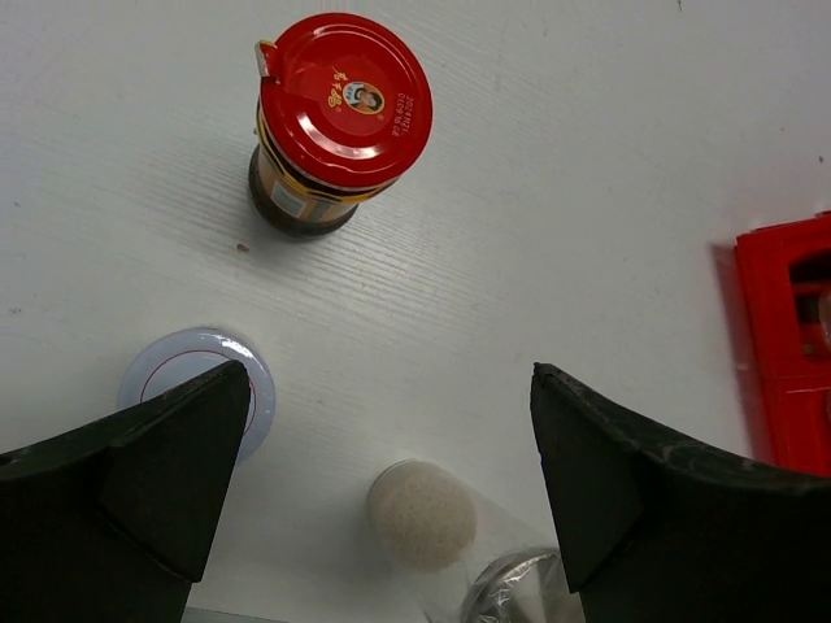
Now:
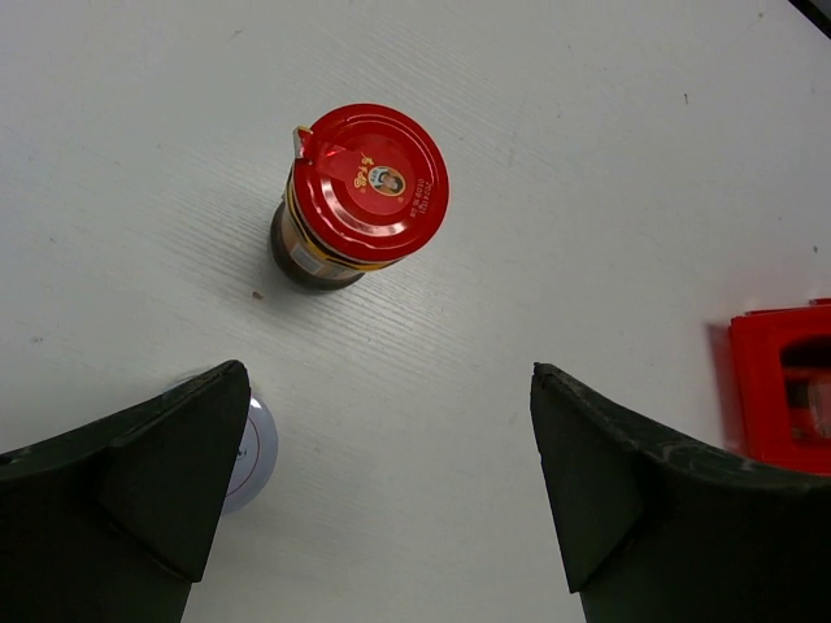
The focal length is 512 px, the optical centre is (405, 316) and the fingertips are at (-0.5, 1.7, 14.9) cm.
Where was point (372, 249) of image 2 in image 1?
[354, 174]
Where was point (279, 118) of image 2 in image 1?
[247, 53]
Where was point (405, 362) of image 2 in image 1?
[403, 306]
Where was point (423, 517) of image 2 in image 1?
[432, 462]
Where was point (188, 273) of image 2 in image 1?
[167, 229]
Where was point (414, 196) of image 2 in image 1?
[395, 113]
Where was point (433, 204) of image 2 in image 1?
[416, 120]
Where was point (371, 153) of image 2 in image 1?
[344, 68]
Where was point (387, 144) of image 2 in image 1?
[361, 57]
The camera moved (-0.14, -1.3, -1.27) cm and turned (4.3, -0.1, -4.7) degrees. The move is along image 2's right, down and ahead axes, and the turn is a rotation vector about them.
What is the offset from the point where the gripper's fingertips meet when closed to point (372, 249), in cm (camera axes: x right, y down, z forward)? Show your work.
In image 1: (354, 174)
Lens distortion: small
Without the rotation = (354, 174) rotated by (-4.3, 0.1, 4.7) degrees = (366, 211)
Shift in y = 211 − 249 = -38 px
Pixels from centre = 211 − 316 = -105 px
Depth = (focal length × move down − pixels from centre × move ahead) / shift = (512 × (-1.3) − (-105) × (-1.27)) / (-38) = (-665.6 − 133.35) / (-38) = -798.95 / (-38) = 21.0 cm
Right of the camera = (x − centre x) × depth / focal length = (372 − 405) × 21.0 / 512 = -1.4 cm
Down from the camera = (y − centre y) × depth / focal length = (249 − 316) × 21.0 / 512 = -2.7 cm
Offset = (right, down, depth) − fingertips = (-1.4, -2.7, 21.0) − (-0.5, 1.7, 14.9) = (-0.9, -4.4, 6.1) cm
Is that point where the fingertips would close? no
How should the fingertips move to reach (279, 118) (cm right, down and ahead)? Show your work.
In image 1: (247, 53)
Lens distortion: small
Without the rotation = (247, 53) rotated by (-4.3, 0.1, 4.7) degrees = (273, 89)
Shift in y = 89 − 118 = -29 px
Pixels from centre = 89 − 316 = -227 px
Depth = (focal length × move down − pixels from centre × move ahead) / shift = (512 × (-1.3) − (-227) × (-1.27)) / (-29) = (-665.6 − 288.29) / (-29) = -953.89 / (-29) = 32.9 cm
Right of the camera = (x − centre x) × depth / focal length = (279 − 405) × 32.9 / 512 = -8.1 cm
Down from the camera = (y − centre y) × depth / focal length = (118 − 316) × 32.9 / 512 = -12.7 cm
Offset = (right, down, depth) − fingertips = (-8.1, -12.7, 32.9) − (-0.5, 1.7, 14.9) = (-7.6, -14.4, 18.0) cm
Is that point where the fingertips would close? no
